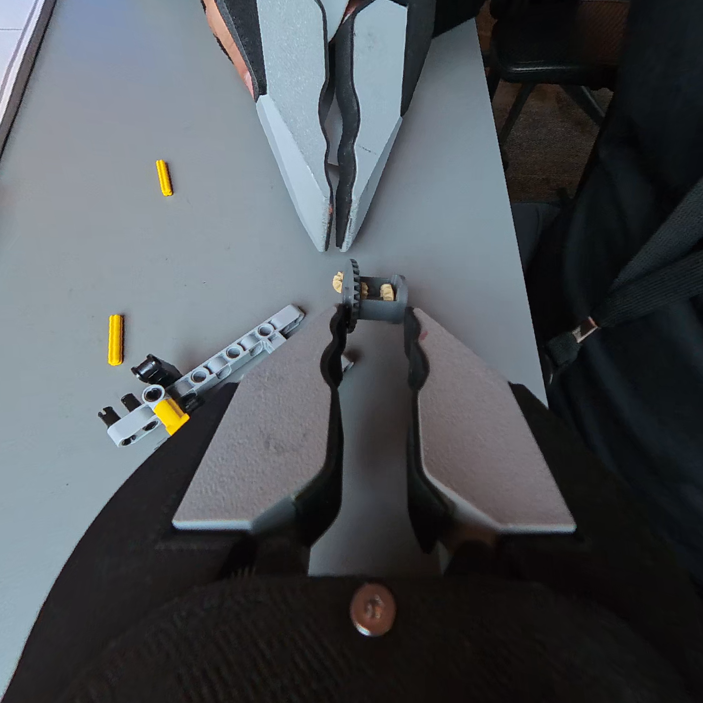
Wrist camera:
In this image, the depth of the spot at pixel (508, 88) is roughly 1282 mm.
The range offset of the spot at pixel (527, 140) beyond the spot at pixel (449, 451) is 1119 mm.
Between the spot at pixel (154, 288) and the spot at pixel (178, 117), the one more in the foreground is the spot at pixel (154, 288).
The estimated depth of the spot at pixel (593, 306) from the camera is 207 mm.
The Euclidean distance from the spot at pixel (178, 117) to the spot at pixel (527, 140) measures 1308 mm.
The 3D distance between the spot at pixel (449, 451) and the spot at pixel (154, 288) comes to 164 mm.
